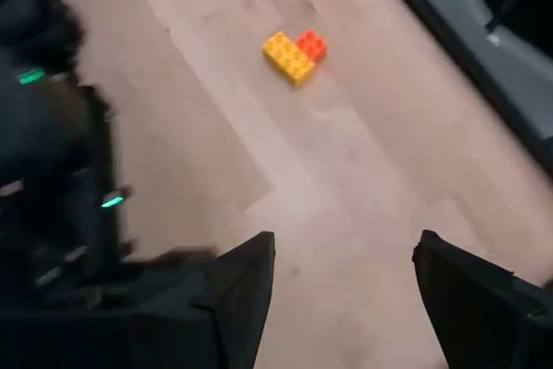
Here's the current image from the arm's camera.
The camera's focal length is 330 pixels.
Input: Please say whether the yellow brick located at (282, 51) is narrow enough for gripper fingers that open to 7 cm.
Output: Yes.
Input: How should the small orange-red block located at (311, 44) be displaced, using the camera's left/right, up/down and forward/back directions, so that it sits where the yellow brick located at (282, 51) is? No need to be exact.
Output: 4 cm to the left; 1 cm down; 1 cm back.
